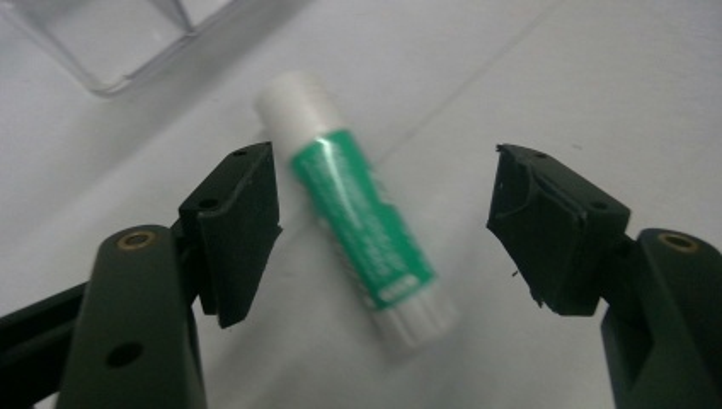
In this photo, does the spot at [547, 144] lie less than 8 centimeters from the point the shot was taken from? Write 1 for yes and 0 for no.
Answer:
0
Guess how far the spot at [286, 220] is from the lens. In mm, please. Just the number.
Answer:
136
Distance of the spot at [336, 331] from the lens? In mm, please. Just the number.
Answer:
130
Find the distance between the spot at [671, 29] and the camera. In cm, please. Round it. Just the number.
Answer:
18
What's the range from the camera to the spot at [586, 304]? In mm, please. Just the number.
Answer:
83
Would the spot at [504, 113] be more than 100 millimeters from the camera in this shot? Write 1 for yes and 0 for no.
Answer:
1
